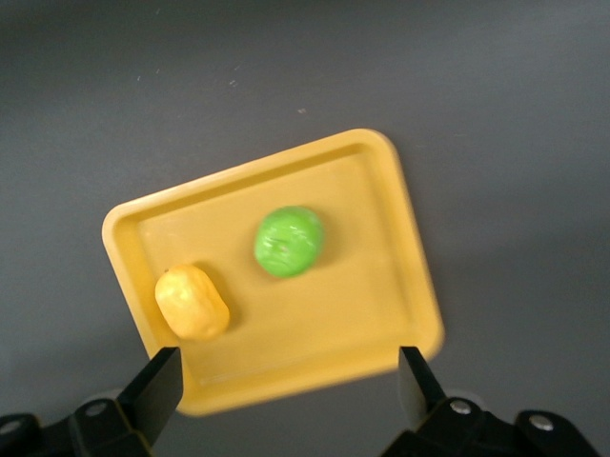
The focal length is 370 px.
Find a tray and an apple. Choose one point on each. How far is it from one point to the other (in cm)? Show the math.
Tray: pixel (362, 286), depth ≈ 42.1 cm
Apple: pixel (289, 242), depth ≈ 34.6 cm
Difference across the image ≈ 9.6 cm
Depth difference = 42.1 − 34.6 = 7.5 cm
Distance = √(difference across the image² + depth difference²) = √(9.6² + 7.5²) = 12.2 cm
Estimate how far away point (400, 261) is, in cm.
40.7
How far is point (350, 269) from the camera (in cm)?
41.9
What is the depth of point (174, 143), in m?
0.407
